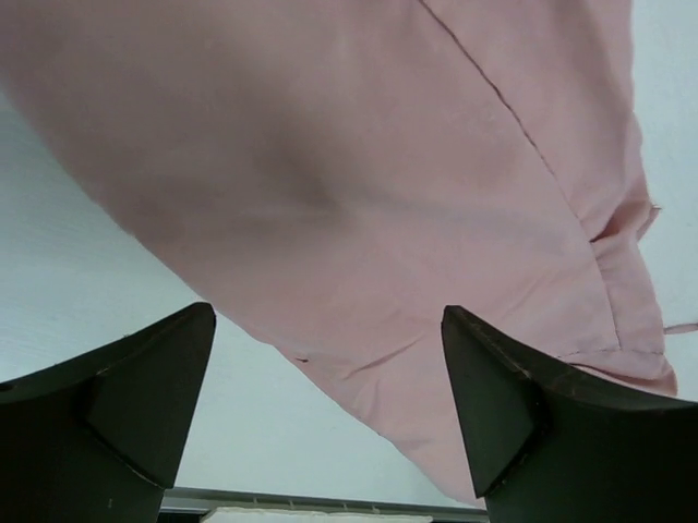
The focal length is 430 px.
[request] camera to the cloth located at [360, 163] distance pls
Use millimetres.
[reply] Depth: 213 mm.
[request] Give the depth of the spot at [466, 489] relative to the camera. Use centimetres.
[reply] Its depth is about 45.3 cm.
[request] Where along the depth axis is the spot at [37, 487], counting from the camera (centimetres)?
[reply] Close to 6.9 cm.
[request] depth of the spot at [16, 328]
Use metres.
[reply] Roughly 0.229 m.
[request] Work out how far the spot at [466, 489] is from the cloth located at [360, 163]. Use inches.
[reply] I'd say 15.6 in.
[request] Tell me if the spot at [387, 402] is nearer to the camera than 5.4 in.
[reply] No
